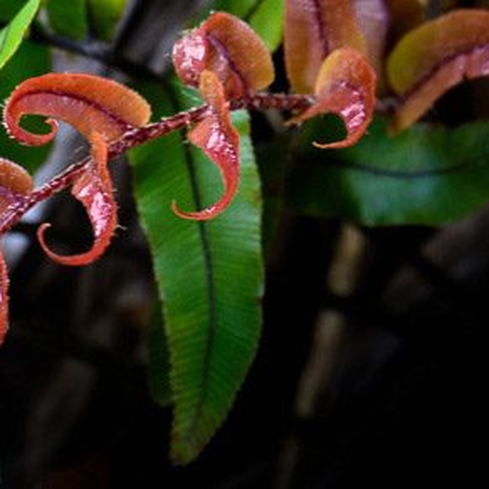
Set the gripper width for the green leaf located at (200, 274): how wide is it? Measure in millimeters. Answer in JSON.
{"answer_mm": 22}
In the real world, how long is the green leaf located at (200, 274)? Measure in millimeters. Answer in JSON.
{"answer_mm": 74}
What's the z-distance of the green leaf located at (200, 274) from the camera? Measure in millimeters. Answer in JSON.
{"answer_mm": 338}
